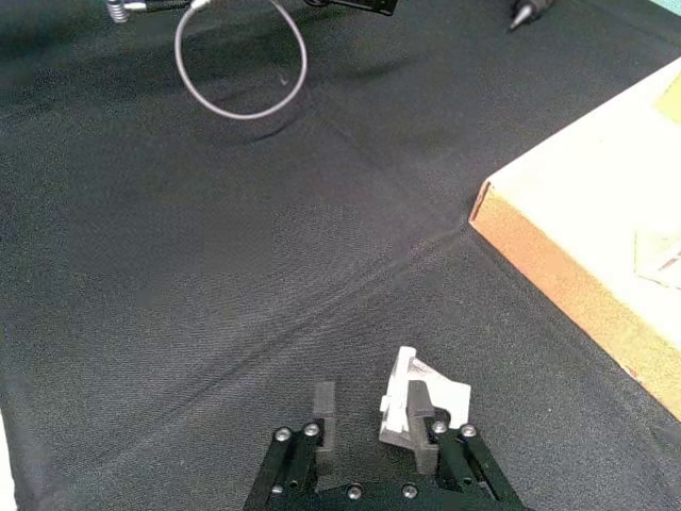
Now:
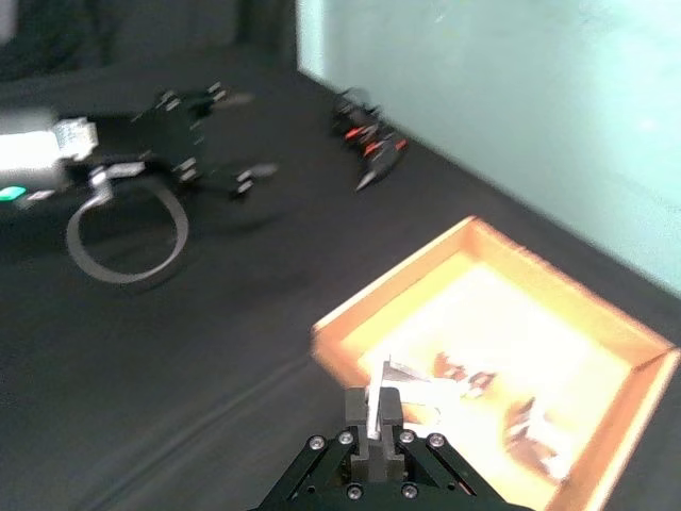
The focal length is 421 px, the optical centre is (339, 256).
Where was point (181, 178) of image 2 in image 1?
out of view
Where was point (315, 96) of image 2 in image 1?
out of view
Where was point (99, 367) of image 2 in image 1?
[215, 221]
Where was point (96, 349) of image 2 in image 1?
[210, 200]
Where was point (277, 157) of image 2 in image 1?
out of view
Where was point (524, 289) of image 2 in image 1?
out of view
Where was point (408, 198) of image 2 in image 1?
[577, 41]
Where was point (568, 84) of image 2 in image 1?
out of view
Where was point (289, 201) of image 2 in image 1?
[423, 41]
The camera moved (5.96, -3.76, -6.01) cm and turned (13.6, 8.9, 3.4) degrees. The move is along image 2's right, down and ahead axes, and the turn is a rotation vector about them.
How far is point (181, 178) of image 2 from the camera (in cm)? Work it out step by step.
In image 1: out of view, so can't triangulate
Depth: about 30.7 cm
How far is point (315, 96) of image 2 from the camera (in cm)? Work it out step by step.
In image 1: out of view, so can't triangulate
Depth: about 64.5 cm
